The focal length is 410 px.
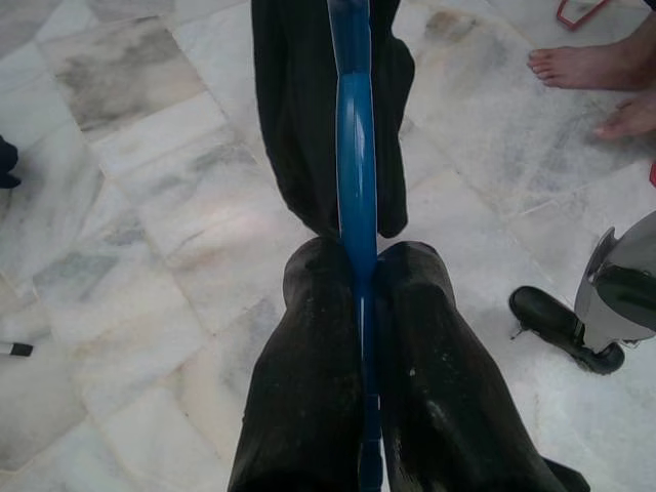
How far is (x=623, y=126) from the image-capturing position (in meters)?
0.772

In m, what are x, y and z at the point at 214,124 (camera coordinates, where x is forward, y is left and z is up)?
(0.908, 0.247, 0.269)

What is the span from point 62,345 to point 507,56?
1084 millimetres

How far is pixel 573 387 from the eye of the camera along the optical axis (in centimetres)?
66.9

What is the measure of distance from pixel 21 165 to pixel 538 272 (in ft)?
3.674

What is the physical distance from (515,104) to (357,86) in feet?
2.891

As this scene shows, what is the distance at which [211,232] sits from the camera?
83.2 centimetres

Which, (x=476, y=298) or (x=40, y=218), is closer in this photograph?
(x=476, y=298)

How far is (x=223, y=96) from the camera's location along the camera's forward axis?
0.926m

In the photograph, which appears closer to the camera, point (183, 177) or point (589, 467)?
point (589, 467)

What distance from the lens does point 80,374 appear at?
2.546 feet

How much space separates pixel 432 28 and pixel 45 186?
93.0 cm

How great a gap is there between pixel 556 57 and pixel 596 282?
68.9 centimetres

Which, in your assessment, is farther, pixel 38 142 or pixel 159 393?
pixel 38 142

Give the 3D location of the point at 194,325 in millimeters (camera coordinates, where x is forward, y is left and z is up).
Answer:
(778, 250, -147)

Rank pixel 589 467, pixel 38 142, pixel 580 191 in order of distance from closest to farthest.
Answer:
pixel 589 467 → pixel 580 191 → pixel 38 142

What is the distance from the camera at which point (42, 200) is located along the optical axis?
0.907 metres

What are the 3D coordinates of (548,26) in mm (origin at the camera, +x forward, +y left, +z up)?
(896, -482, 481)

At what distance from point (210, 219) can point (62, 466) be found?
51.2 cm

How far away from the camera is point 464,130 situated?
2.763ft

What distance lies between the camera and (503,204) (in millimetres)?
786

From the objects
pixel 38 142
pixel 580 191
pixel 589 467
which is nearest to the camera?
pixel 589 467

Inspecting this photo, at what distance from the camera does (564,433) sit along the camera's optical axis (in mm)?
651
